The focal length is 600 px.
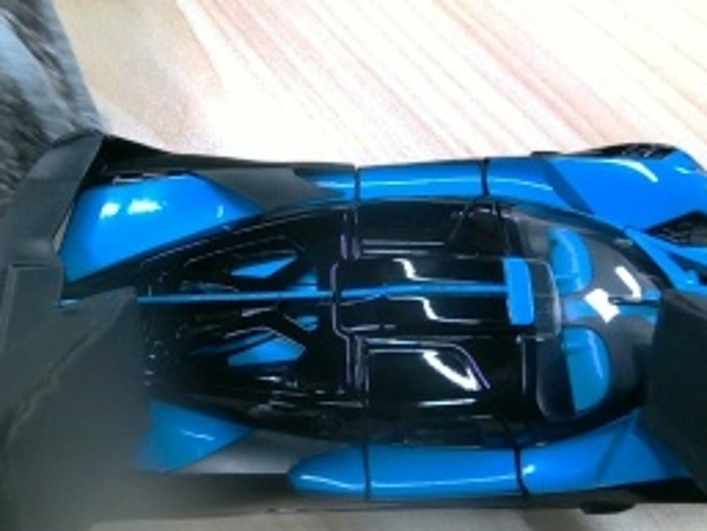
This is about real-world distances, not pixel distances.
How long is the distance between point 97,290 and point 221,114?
0.218 ft

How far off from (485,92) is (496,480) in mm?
99

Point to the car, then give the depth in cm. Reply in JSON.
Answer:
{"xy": [405, 328], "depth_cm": 9.3}

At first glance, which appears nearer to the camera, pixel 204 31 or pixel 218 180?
pixel 218 180

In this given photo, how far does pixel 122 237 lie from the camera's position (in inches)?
4.21

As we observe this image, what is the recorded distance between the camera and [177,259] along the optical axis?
0.105 metres

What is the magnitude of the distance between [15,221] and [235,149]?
5.9 cm

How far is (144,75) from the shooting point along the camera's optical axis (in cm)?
15.8

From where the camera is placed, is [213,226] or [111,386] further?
[213,226]

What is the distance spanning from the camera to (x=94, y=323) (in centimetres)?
7.1

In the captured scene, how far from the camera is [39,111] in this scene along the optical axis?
0.376 feet

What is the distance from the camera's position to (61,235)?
0.104 metres

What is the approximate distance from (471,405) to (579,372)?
21mm

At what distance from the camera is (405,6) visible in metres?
0.166

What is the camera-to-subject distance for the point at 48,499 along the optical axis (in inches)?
2.33

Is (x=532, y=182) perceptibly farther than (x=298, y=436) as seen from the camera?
Yes

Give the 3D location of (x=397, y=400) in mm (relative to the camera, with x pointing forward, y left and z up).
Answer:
(92, -7, -21)

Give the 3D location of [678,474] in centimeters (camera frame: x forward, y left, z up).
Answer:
(8.9, -4.9, -3.1)
